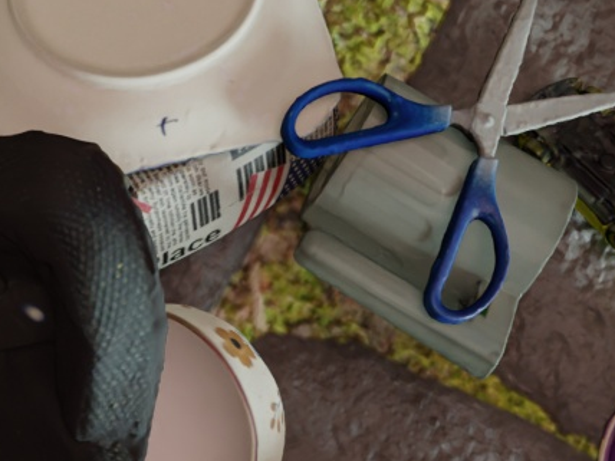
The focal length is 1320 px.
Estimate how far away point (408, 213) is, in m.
0.567
